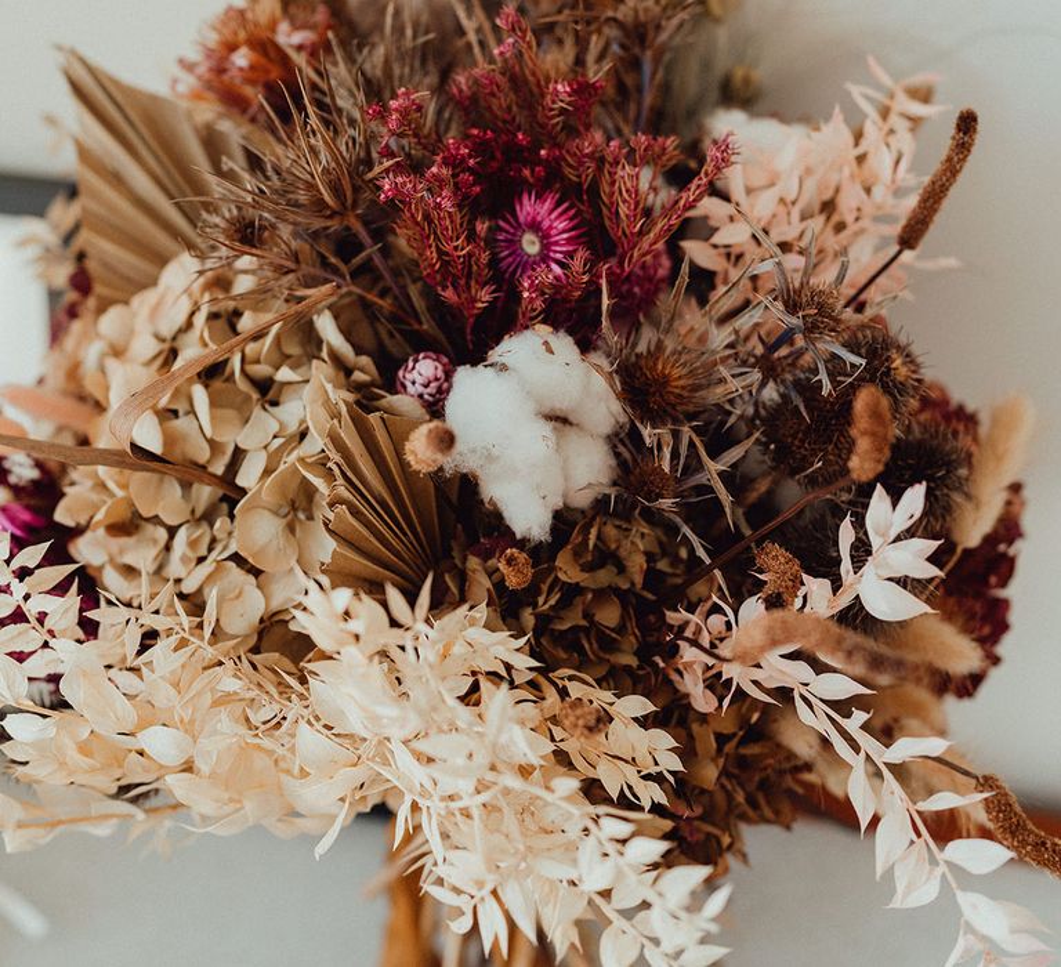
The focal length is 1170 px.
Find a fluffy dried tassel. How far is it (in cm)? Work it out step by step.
Position in the image: (829, 648)
Endpoints: (743, 626), (937, 676)
Apparent size = sqrt((937 - 743)^2 + (676 - 626)^2) = 200 px
Real size ≈ 5.6 cm
Distance from the camera = focal length * real size / apparent size = 1170 * 5.6 / 200 = 32.8 cm
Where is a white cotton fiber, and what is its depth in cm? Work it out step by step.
Position in the image: (533, 430)
Endpoints: (522, 333), (545, 538)
Apparent size = sqrt((545 - 522)^2 + (538 - 333)^2) = 206 px
Real size ≈ 7.0 cm
Distance from the camera = focal length * real size / apparent size = 1170 * 7.0 / 206 = 39.8 cm
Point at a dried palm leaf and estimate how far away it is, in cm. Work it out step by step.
Position in the image: (141, 176)
Endpoints: (136, 292), (141, 90)
Apparent size = sqrt((141 - 136)^2 + (292 - 90)^2) = 202 px
Real size ≈ 8.6 cm
Distance from the camera = focal length * real size / apparent size = 1170 * 8.6 / 202 = 49.8 cm
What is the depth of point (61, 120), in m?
0.64
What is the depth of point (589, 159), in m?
0.41
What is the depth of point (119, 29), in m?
0.63
